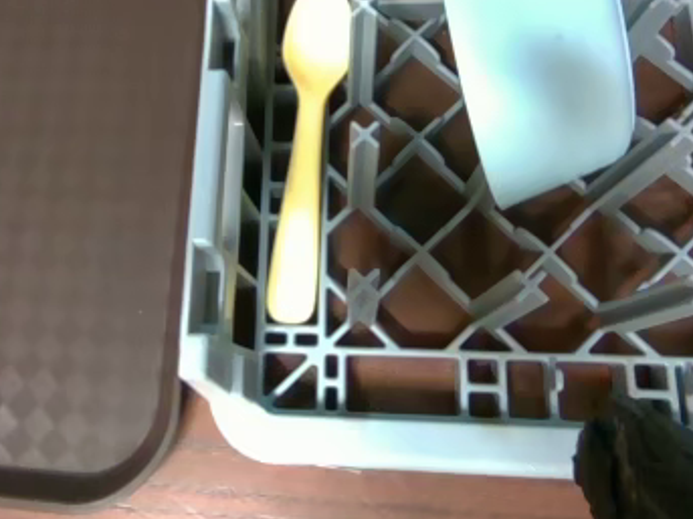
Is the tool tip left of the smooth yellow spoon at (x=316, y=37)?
Yes.
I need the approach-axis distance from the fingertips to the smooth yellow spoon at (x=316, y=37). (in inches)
9 inches from the fingertips.
